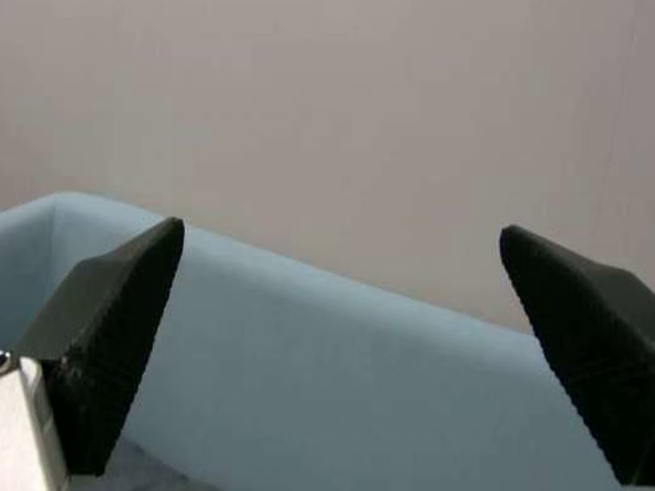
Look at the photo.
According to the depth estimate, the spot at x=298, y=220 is 0.892 metres from the camera.
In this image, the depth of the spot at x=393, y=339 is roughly 0.707 metres.
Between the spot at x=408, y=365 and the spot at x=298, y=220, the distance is 0.343 metres.
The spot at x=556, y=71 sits 0.725 metres from the camera.
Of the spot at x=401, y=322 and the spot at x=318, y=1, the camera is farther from the spot at x=318, y=1.
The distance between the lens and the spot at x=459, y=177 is 0.786 metres.
